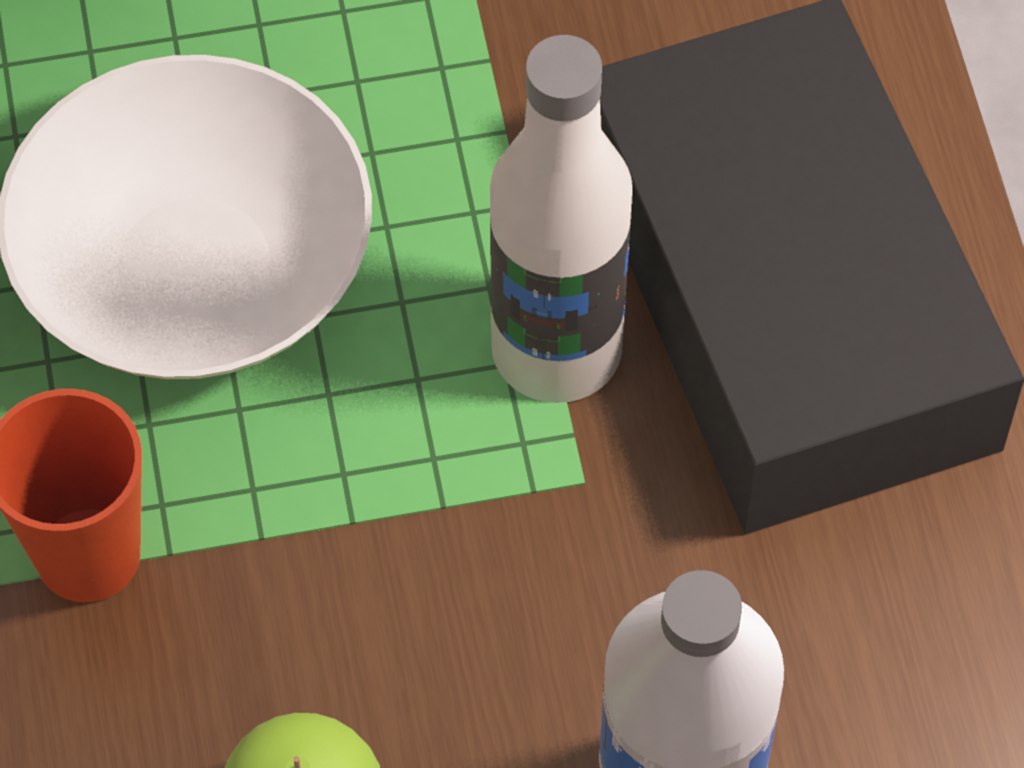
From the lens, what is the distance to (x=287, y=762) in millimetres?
1356

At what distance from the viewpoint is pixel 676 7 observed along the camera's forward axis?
5.269ft

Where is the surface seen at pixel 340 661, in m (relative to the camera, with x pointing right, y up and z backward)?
(-0.075, -0.121, -1.446)

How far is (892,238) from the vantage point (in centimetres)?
146.4

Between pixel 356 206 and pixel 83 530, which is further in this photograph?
pixel 356 206

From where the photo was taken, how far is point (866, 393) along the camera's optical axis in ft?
4.684

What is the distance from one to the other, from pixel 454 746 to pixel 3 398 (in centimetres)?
26.6

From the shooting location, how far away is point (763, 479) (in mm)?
1428

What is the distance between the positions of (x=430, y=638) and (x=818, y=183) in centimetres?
26.6

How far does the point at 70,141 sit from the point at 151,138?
0.040 m

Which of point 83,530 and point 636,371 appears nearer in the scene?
point 83,530

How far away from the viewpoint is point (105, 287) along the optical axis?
1525 mm

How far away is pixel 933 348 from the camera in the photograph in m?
1.438

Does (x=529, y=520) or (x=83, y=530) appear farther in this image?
(x=529, y=520)

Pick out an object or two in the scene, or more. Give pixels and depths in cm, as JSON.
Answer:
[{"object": "cup", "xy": [71, 482], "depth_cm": 145.4}, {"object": "bowl", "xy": [184, 216], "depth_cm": 154.4}]

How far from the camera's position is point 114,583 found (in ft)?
4.746

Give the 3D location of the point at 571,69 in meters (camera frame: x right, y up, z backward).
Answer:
(0.024, 0.125, -1.312)

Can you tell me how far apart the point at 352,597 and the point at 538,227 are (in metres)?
0.198
